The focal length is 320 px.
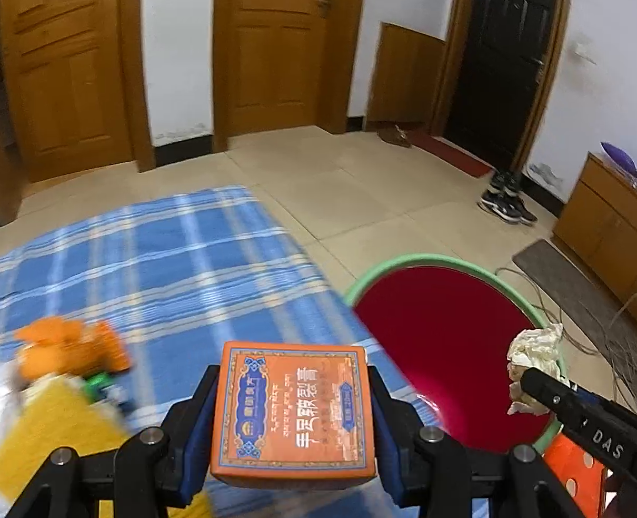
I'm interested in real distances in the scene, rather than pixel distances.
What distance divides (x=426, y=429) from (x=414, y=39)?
2.663 m

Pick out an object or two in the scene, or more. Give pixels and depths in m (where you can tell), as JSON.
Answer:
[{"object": "dark door", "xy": [498, 48], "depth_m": 1.877}, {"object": "flat orange cardboard box", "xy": [294, 413], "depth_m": 0.084}, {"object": "low wooden cabinet", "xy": [616, 226]}]

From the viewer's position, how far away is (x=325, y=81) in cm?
209.1

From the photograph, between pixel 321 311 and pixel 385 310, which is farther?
pixel 385 310

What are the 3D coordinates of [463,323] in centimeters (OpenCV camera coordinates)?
(18.7, 7.8, 38.0)

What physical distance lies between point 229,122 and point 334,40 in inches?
36.30

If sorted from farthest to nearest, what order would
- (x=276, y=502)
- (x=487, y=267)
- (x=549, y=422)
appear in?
(x=487, y=267) > (x=549, y=422) > (x=276, y=502)

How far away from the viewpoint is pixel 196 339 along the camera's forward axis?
22.1cm

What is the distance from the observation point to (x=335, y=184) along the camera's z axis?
161.7cm

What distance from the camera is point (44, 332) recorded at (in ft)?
0.521

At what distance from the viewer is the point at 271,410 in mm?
84

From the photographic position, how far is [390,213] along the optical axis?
146.5cm

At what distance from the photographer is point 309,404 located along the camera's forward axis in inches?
3.40

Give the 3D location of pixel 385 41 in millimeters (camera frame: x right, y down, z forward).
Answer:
(493, -1546, 1892)

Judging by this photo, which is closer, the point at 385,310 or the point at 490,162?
the point at 385,310

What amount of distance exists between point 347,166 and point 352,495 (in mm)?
1802

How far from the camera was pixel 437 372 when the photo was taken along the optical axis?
1.482 feet

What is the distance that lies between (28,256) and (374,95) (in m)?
2.397
